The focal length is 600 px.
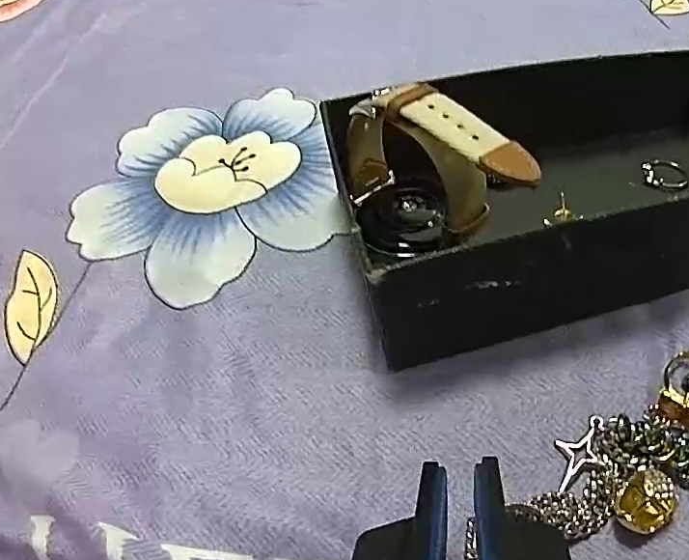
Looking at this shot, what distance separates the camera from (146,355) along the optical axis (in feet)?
0.615

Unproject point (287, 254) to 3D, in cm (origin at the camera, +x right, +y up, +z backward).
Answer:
(-2.1, 0.9, -21.5)

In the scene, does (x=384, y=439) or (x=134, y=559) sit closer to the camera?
(x=134, y=559)

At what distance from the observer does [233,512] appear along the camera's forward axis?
145 mm

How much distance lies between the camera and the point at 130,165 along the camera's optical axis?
0.267 m

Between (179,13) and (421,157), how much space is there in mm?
262

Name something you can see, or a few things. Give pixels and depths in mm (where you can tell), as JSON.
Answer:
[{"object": "watch", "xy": [411, 219], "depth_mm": 209}, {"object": "little silver star charm", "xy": [580, 446], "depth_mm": 148}, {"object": "sparkly gold ring", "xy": [647, 504]}, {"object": "thin silver ring", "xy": [664, 176]}, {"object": "small gold stud", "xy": [564, 211]}]

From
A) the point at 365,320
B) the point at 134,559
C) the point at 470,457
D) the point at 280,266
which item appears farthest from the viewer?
the point at 280,266

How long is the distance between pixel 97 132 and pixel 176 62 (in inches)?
2.87

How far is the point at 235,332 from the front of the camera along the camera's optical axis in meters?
0.191

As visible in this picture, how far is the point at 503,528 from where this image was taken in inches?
3.73

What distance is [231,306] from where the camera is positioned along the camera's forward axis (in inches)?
7.86

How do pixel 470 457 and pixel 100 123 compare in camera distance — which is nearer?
pixel 470 457

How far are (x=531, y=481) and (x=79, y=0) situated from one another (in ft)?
1.643

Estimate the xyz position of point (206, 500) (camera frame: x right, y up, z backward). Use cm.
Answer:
(-3.8, -5.7, -14.7)

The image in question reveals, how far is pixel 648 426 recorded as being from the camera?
14.5 cm

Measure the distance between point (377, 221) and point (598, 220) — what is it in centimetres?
8.6

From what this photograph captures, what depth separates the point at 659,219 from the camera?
15.0 cm
